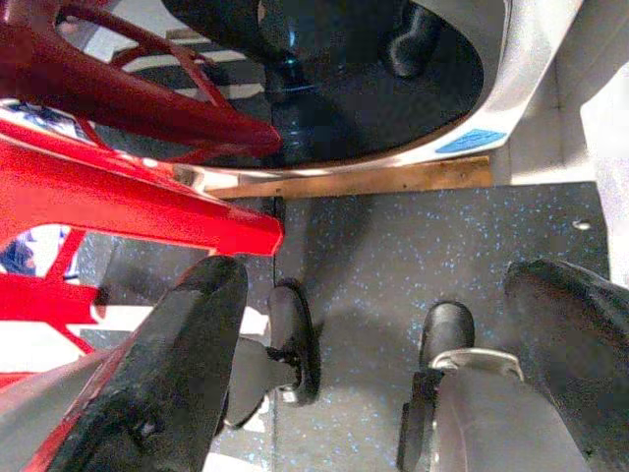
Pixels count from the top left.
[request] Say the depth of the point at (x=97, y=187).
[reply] Around 380 mm.
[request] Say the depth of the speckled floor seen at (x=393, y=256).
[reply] Around 622 mm.
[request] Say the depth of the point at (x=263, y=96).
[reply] Around 638 mm.
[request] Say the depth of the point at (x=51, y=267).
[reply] Around 762 mm.
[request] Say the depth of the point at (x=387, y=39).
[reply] Around 510 mm.
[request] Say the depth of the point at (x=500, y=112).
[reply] Around 486 mm.
